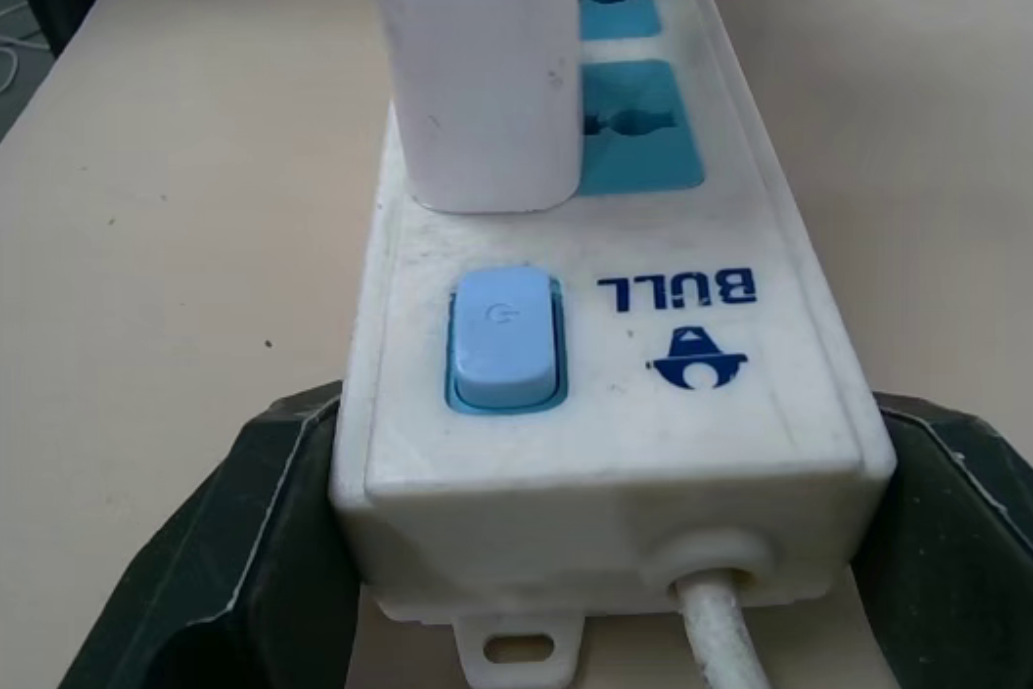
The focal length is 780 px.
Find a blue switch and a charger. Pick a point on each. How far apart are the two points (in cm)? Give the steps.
Blue switch: pixel (505, 339), depth ≈ 8.1 cm
Charger: pixel (474, 22), depth ≈ 8.2 cm
Gap across the image ≈ 3.4 cm
Depth gap = 8.2 - 8.1 = 0.1 cm
Total distance = √(gap across the image² + depth gap²) = √(3.4² + 0.1²) = 3.4 cm
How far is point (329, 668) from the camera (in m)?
0.072
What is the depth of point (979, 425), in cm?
7.3
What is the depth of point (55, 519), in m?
0.112
